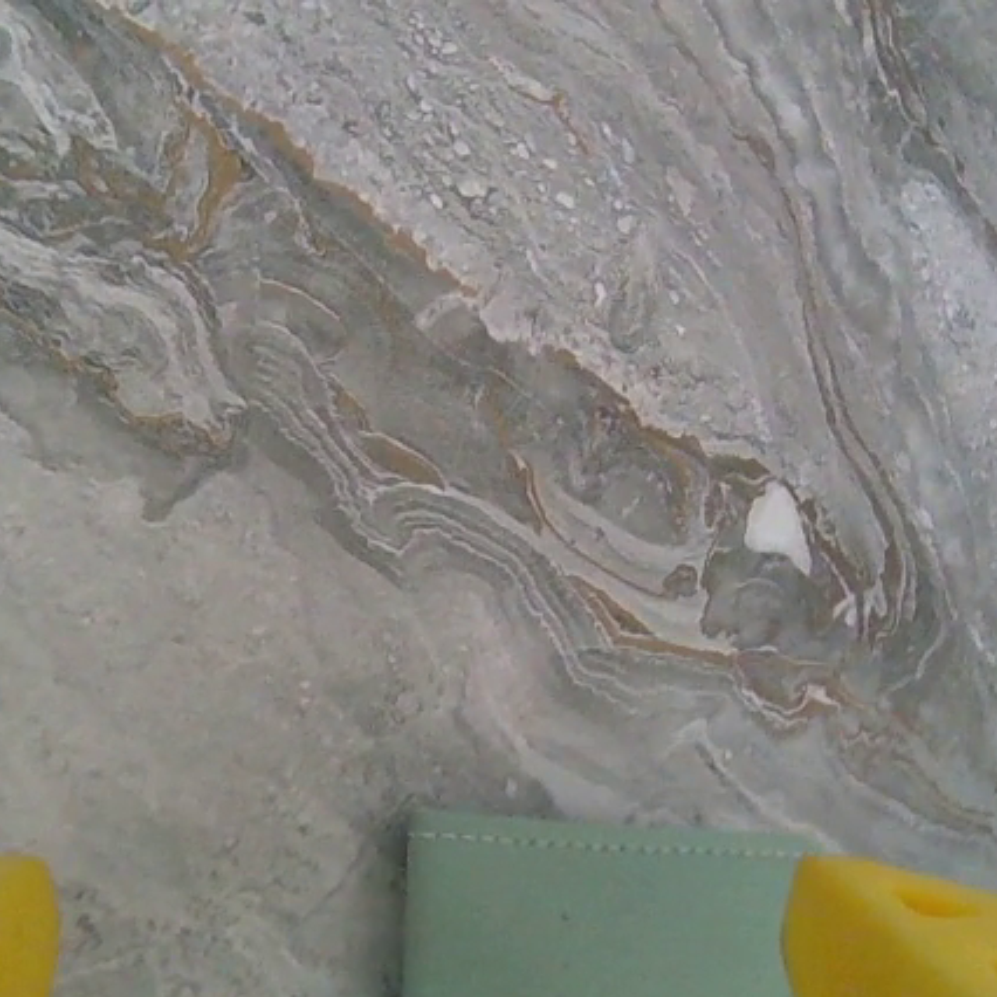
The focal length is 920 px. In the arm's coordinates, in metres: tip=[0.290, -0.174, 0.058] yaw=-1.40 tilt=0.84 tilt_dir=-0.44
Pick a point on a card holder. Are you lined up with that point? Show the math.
Card holder: pixel (609, 972)
Spot straight below the gripper: (253, 865)
Error right in the image ≈ 0.055 m
Error up in the image ≈ -0.018 m
Image right, in the arm's axes = (cos(yaw), sin(yaw)) = (cos(-1.40), sin(-1.40)) = (0.170, -0.985)
Image up, in the arm's axes = (-sin(yaw), cos(yaw)) = (0.985, 0.170)
Move = error right × image right + error up × image up = 0.055 × (0.170, -0.985) + (-0.018) × (0.985, 0.170) = (-0.008, -0.057) m
New position = tip + move = (0.290, -0.174) + (-0.008, -0.057) = (0.282, -0.231) m
Distance to move = √((-0.008)² + (-0.057)²) = 0.058 m
Lined up (within 0.02 m)? 0.058 ≥ 0.02, so no
